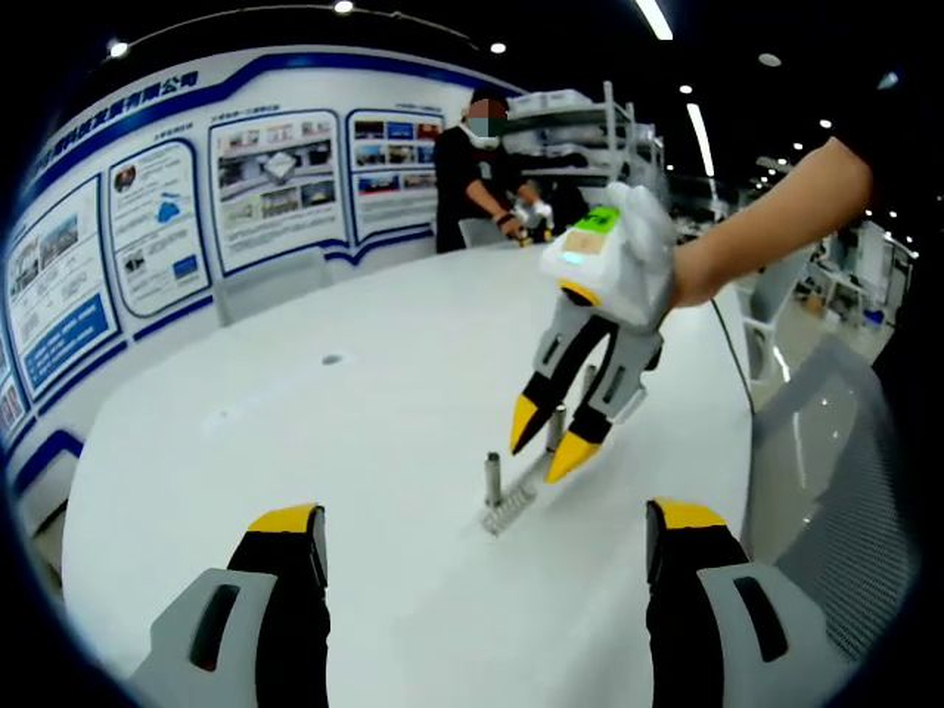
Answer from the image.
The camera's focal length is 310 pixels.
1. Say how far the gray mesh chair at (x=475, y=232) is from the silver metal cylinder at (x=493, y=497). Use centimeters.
145 centimeters.
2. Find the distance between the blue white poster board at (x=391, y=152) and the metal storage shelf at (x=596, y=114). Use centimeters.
163 centimeters.
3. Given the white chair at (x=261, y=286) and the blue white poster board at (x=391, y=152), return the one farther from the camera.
The blue white poster board.
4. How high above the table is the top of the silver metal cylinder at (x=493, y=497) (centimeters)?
6 centimeters.
